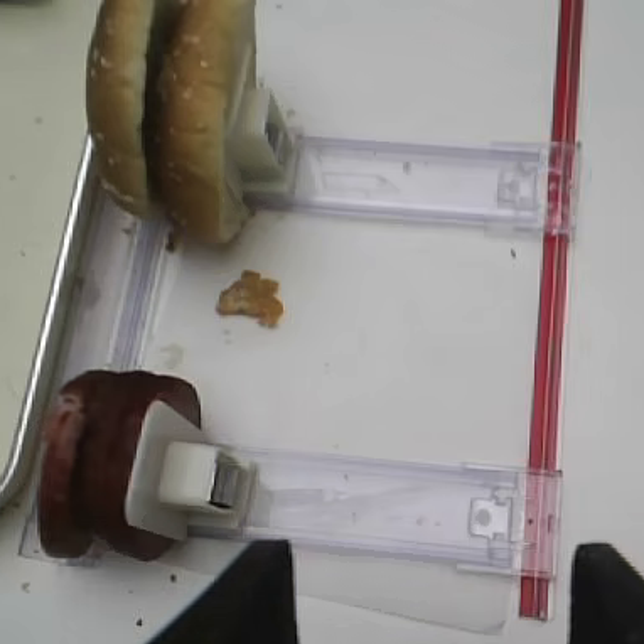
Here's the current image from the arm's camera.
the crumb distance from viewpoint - 32.6 cm
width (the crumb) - 2.4 cm
